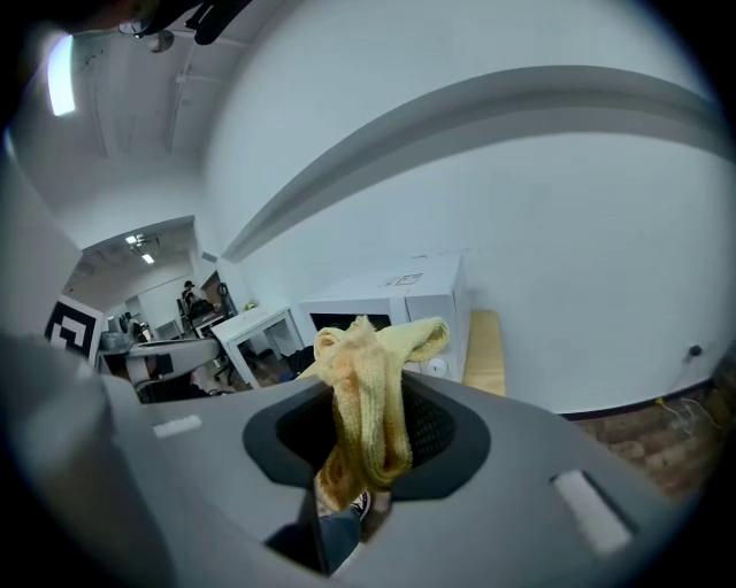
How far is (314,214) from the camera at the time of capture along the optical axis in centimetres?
93.8

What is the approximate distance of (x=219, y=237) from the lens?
1.653m

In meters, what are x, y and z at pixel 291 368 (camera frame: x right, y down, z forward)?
(-0.445, 0.469, 0.927)

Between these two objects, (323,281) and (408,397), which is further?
(323,281)

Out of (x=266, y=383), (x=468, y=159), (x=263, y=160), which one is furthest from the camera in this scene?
(x=266, y=383)

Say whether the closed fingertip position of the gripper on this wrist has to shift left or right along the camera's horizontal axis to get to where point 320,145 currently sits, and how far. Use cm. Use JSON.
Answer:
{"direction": "left", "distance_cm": 18.3}

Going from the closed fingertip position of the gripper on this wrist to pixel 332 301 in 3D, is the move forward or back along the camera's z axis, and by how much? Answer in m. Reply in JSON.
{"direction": "forward", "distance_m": 0.322}

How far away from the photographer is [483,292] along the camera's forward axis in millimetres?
593

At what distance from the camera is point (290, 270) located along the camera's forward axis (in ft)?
4.172

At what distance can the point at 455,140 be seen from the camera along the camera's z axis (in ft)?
1.504

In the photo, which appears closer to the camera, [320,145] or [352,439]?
[352,439]

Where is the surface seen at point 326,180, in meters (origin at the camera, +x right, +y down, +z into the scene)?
(-0.214, -0.567, 0.812)

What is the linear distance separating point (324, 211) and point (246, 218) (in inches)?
27.78

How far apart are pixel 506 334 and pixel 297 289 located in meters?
1.339

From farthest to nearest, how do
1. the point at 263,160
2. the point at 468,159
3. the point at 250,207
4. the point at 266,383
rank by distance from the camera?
the point at 266,383 → the point at 250,207 → the point at 263,160 → the point at 468,159

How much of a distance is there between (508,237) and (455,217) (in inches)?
7.83

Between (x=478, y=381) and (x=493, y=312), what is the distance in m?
0.349

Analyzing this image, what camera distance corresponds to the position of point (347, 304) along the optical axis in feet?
1.321

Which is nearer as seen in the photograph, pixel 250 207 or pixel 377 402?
pixel 377 402

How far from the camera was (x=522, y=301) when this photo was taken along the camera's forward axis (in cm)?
51.8

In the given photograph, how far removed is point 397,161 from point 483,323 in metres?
0.705

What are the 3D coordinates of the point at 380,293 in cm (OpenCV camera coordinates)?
(2.8, 0.9, 36.3)

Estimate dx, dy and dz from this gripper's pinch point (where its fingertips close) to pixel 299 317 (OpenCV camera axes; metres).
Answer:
(-0.574, 0.195, 1.326)

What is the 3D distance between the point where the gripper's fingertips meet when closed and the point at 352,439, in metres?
0.041

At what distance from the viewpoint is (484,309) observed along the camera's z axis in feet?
2.000

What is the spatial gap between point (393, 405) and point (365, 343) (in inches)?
1.51

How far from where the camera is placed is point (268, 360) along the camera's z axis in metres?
2.136
